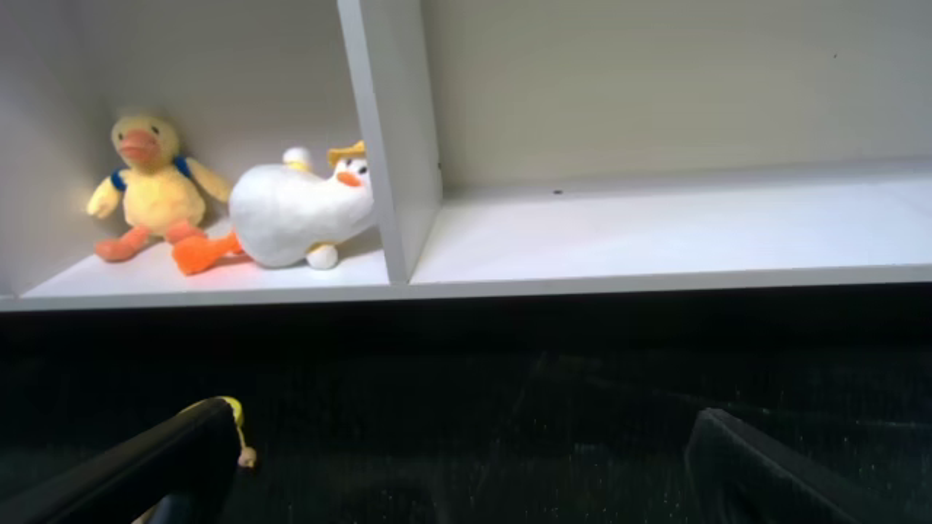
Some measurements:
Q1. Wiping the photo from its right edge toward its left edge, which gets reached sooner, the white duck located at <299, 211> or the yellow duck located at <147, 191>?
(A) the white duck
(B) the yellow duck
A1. A

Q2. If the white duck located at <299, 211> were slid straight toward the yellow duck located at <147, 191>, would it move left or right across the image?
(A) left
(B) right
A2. A

